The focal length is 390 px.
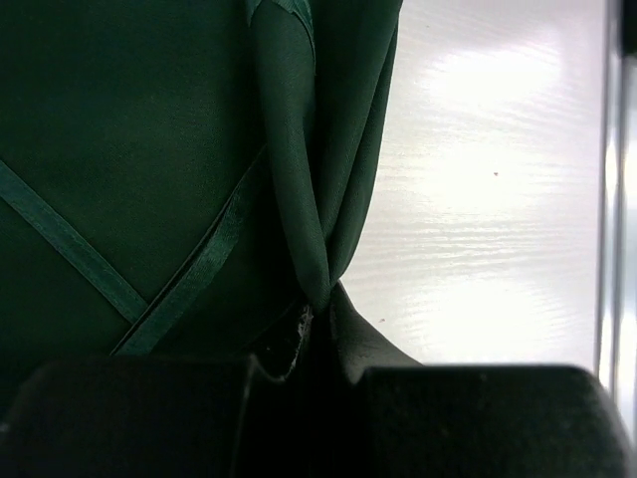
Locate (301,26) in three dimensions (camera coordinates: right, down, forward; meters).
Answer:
(-0.008, -0.077, 0.139)

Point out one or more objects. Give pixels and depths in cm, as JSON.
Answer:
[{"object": "napkin", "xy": [149, 149], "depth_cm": 12.9}]

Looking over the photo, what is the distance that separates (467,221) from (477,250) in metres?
0.02

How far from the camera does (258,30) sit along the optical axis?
13.5cm

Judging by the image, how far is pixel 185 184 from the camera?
0.13 metres

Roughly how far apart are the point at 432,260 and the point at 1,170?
0.16 m

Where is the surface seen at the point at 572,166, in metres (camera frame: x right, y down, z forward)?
(0.147, -0.044, 0.228)

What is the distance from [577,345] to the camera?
23.5 centimetres

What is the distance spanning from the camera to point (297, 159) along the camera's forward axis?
0.422 ft

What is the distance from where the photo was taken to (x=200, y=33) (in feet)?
0.44

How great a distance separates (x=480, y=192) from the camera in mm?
196

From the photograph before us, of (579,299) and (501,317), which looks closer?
(501,317)

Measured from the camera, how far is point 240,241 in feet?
0.46

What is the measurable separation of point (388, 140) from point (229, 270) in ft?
0.29

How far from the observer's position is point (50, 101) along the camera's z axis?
117 mm

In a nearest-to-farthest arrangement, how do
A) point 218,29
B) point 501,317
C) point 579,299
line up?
1. point 218,29
2. point 501,317
3. point 579,299

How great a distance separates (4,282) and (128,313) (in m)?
0.04

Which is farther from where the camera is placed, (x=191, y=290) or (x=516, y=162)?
(x=516, y=162)
